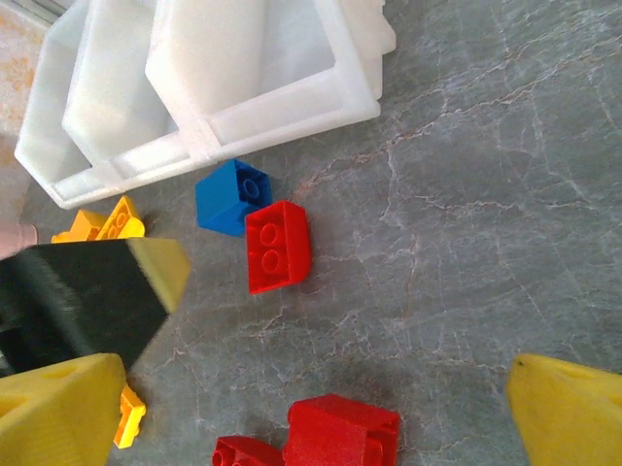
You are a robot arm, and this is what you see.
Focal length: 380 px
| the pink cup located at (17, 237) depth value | 19 inches |
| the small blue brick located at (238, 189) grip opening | 2 inches |
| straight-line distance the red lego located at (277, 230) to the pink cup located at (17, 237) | 18 inches |
